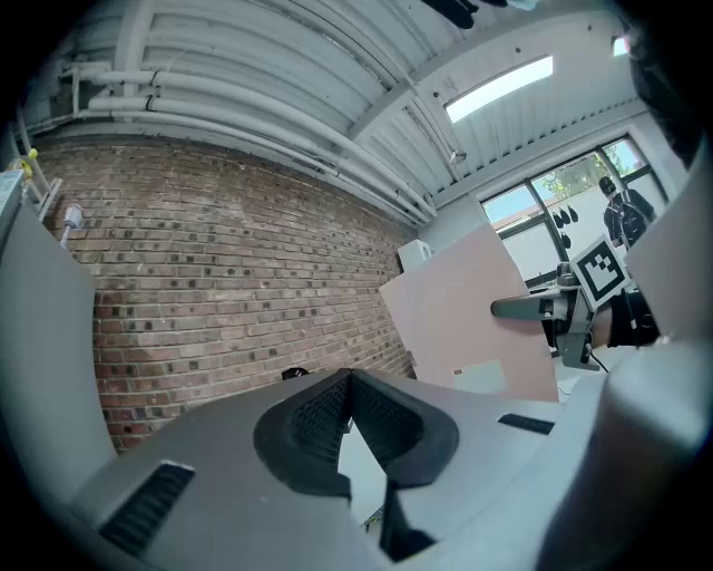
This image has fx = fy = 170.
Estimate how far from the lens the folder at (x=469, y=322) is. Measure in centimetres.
About 23.9cm
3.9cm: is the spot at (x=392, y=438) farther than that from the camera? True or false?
True
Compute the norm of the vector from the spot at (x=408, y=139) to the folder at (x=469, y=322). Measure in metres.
About 2.255m
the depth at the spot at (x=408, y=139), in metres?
About 1.568m
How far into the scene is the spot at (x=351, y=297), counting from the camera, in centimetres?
About 126.0cm
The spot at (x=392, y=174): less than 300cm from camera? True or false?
True
